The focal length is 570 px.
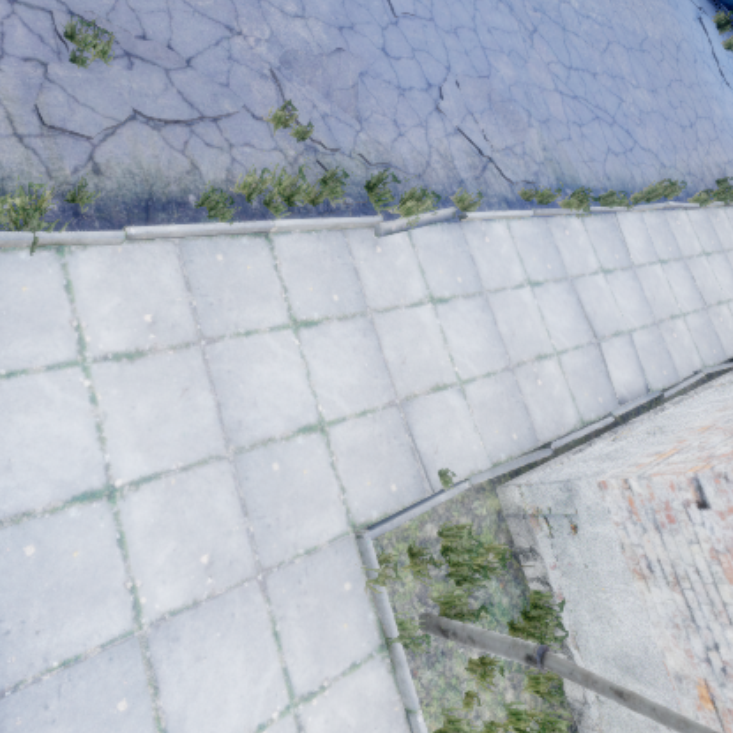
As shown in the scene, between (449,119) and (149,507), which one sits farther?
(449,119)

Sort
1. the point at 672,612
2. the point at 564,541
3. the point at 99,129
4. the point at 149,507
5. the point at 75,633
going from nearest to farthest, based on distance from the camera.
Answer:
the point at 75,633
the point at 149,507
the point at 99,129
the point at 672,612
the point at 564,541

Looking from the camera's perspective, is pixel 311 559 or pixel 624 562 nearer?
pixel 311 559

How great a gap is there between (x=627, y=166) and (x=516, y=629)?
343 inches

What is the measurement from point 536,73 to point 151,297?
8.46 m

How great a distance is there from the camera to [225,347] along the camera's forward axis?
5.02 m

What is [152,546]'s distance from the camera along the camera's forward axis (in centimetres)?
430

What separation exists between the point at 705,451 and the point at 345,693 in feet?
12.8

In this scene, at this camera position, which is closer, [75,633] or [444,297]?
[75,633]

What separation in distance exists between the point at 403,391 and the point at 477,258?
2403 mm

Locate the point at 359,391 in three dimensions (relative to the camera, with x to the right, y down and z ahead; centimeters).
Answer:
(-10, 22, 584)

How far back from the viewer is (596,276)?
9.21m

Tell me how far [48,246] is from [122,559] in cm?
249

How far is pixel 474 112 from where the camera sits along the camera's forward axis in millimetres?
8383

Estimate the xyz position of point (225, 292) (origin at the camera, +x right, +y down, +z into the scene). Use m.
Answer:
(-1.34, -0.71, 5.14)

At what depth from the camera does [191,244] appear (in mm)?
5026

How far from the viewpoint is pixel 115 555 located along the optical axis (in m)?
4.12

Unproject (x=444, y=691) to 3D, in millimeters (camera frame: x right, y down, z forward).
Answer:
(663, 2924, 5651)

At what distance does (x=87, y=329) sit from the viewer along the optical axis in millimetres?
4301

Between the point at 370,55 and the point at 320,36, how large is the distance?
797 mm

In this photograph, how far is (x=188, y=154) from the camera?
521 cm

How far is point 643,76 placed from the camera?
12.8 meters

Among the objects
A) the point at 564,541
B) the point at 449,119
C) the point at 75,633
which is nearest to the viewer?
the point at 75,633
